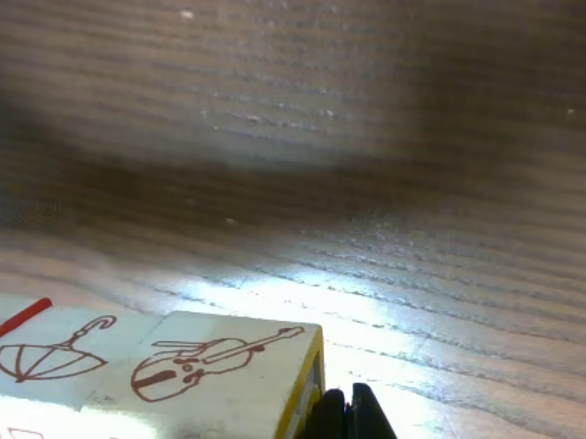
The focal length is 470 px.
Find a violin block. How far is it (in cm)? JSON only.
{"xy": [196, 410], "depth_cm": 7.7}
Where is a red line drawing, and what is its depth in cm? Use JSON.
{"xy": [231, 353], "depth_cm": 9.1}
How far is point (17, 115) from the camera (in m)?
0.142
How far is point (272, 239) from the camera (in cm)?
14.1
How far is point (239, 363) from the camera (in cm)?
8.9
